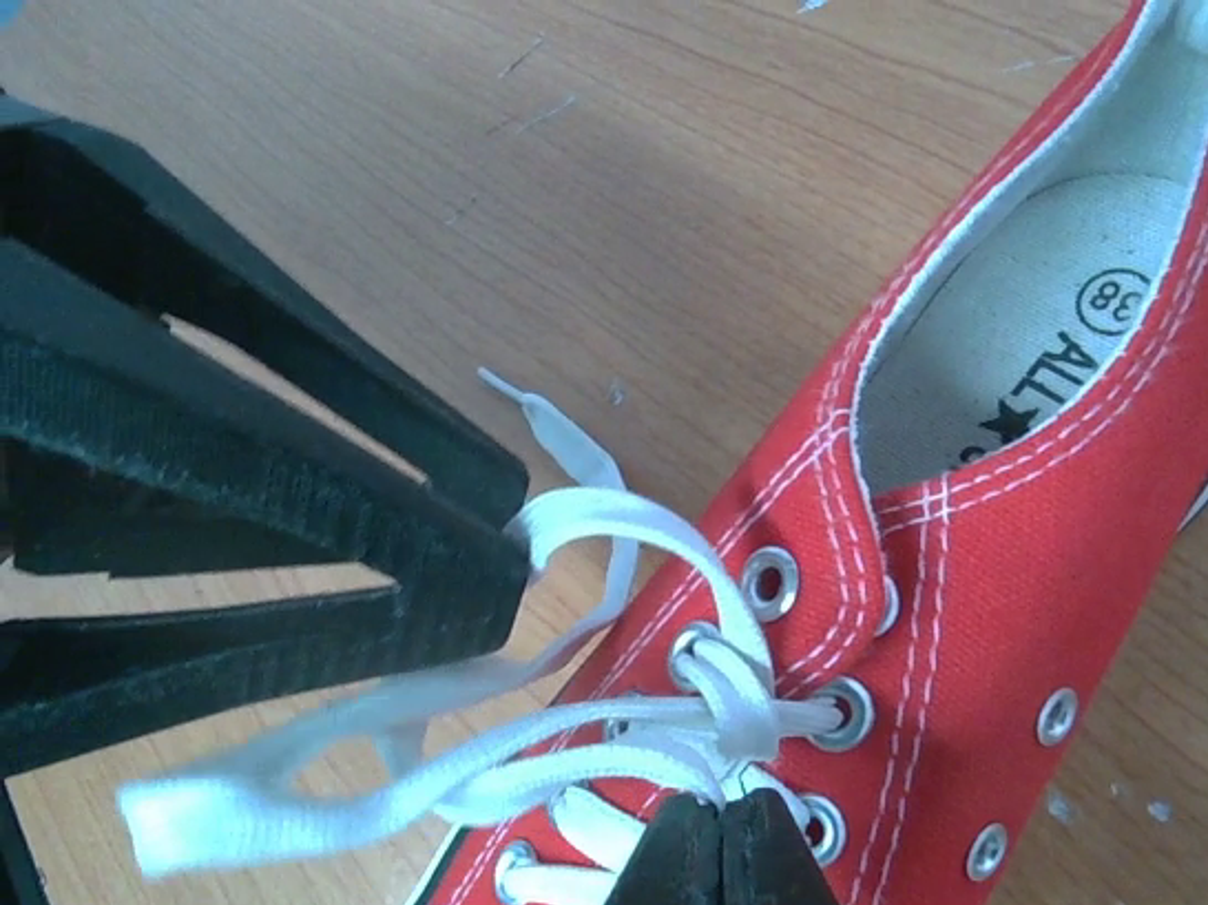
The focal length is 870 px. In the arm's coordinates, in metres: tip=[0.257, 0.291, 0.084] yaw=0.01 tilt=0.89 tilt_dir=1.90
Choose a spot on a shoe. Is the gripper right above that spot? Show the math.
Shoe: pixel (1038, 554)
Where the gripper would land: (718, 837)
Offset right in the picture ≈ 0.037 m
Offset up in the picture ≈ 0.034 m
Picture right, in the arm's axes = (cos(yaw), sin(yaw)) = (cos(0.01), sin(0.01)) = (1.000, 0.010)
Picture up, in the arm's axes = (-sin(yaw), cos(yaw)) = (-0.010, 1.000)
Move = offset right × picture right + offset up × picture up = 0.037 × (1.000, 0.010) + 0.034 × (-0.010, 1.000) = (0.037, 0.034) m
New position = tip + move = (0.257, 0.291) + (0.037, 0.034) = (0.294, 0.325) m
Length of the move = √(0.037² + 0.034²) = 0.050 m
Lined up (within 0.02 m)? 0.050 ≥ 0.02, so no
